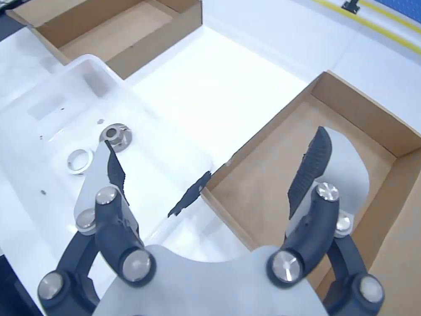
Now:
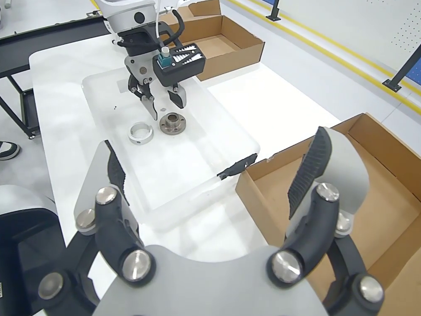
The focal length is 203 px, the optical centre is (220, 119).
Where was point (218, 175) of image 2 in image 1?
[170, 214]
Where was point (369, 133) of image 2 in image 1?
[334, 91]
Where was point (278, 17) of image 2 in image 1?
out of view
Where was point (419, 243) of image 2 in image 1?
[394, 210]
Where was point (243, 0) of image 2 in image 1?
out of view
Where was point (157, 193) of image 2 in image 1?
hidden
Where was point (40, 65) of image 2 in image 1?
out of view
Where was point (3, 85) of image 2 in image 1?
out of view
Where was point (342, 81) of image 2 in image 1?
[302, 14]
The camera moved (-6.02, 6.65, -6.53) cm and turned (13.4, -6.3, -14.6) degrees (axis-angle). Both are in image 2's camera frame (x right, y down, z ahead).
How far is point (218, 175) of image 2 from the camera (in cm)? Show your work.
In image 1: (170, 214)
Lens distortion: small
With the camera's turn undone = (170, 214) rotated by (-13.4, 6.3, 14.6) degrees = (157, 260)
Shift in y = 260 − 175 = 85 px
Pixels from centre = 260 − 119 = 141 px
Depth = (focal length × move down − pixels from centre × move ahead) ÷ shift = (203 × 6.65 − 141 × (-6.53)) ÷ 85 = (1349.95 − (-920.73)) ÷ 85 = 2270.68 ÷ 85 = 26.7 cm
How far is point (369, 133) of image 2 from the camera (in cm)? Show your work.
In image 1: (334, 91)
Lens distortion: too large to triangulate
Depth ≈ 41.6 cm
